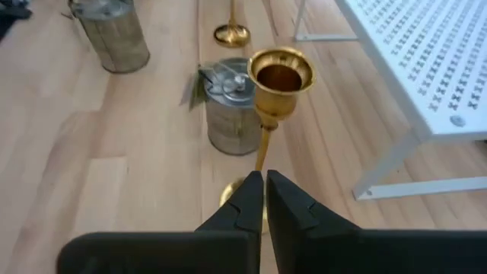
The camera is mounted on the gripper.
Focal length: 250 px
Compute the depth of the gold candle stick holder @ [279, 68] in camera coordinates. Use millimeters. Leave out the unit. 126
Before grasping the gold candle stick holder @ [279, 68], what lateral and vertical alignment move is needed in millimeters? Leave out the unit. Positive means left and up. -9, 45
